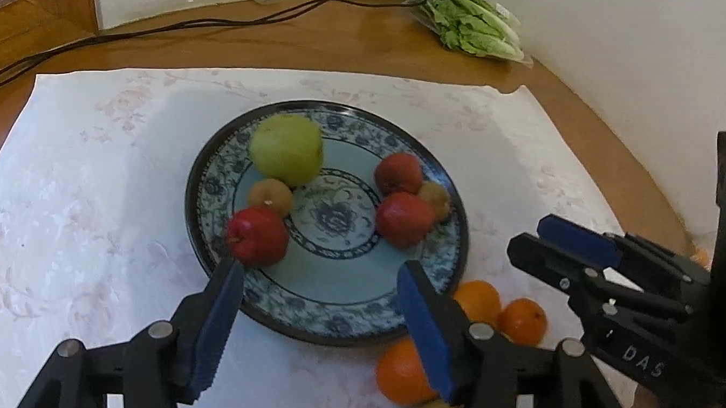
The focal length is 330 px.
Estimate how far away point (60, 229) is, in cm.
15.4
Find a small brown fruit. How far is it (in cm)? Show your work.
Location: (273, 195)
Endpoints: (250, 188), (293, 203)
Span in the image = √((293 − 250)² + (203 − 188)²) = 46 px
Actual span ≈ 2.5 cm
Depth = focal length × actual span ÷ span in the image = 330 × 2.5 ÷ 46 = 17.9 cm
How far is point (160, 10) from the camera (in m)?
0.349
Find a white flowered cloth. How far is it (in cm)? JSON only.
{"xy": [78, 246], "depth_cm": 15.2}
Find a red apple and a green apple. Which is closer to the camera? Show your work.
Red apple: at (258, 236), depth ≈ 15.3 cm
Green apple: at (285, 146), depth ≈ 17.8 cm
Comparison: 15.3 < 17.8
Closer to the camera: red apple
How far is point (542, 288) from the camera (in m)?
0.201
